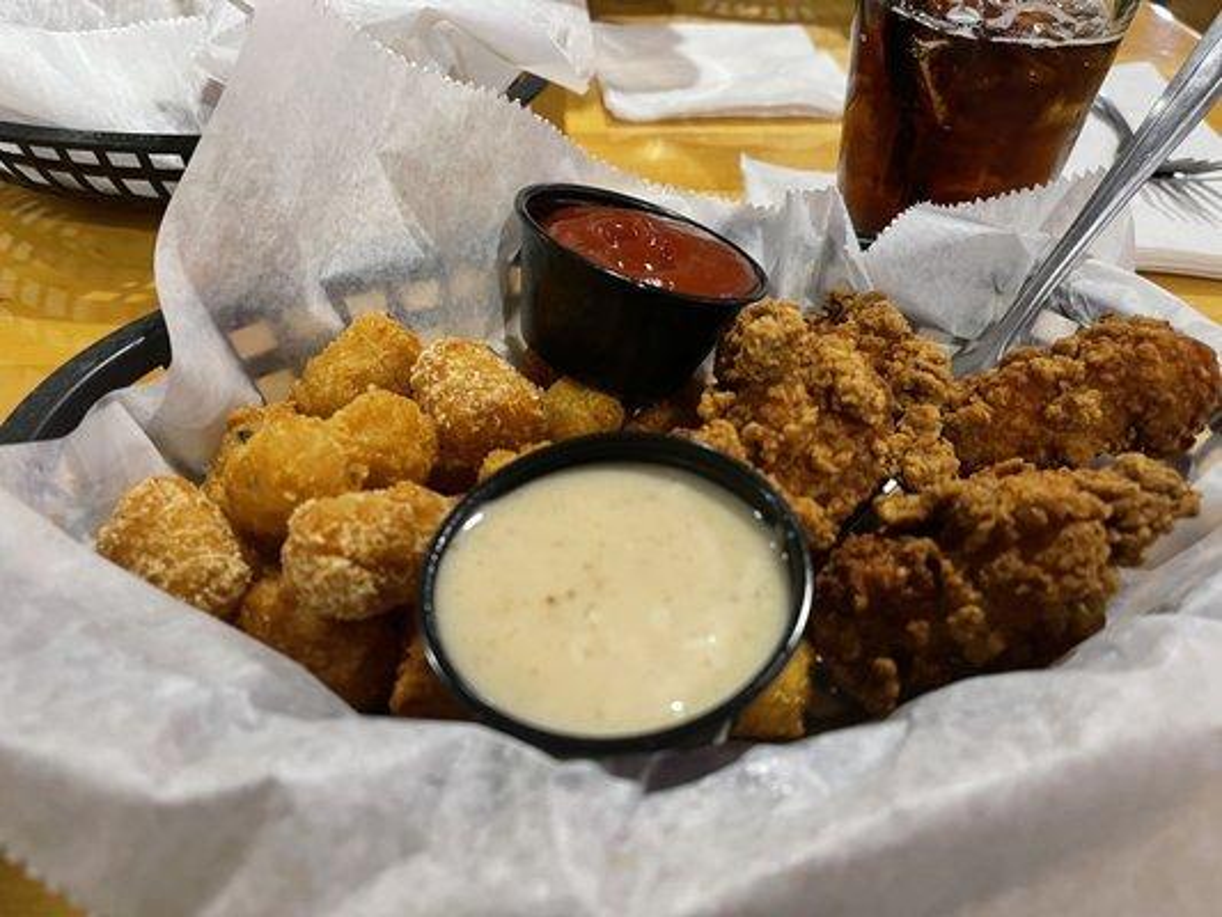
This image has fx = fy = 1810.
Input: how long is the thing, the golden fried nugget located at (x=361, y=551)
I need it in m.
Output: 0.035 m
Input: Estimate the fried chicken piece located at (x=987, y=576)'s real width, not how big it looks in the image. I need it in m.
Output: 0.040 m
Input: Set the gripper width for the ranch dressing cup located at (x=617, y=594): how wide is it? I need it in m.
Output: 0.073 m
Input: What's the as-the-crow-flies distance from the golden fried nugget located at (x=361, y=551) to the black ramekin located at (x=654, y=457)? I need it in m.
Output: 0.061 m
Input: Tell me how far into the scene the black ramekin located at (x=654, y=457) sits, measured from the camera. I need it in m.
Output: 0.364 m
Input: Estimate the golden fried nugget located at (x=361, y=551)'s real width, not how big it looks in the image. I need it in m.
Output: 0.025 m
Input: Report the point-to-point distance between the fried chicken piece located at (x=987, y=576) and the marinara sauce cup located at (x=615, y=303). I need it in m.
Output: 0.104 m
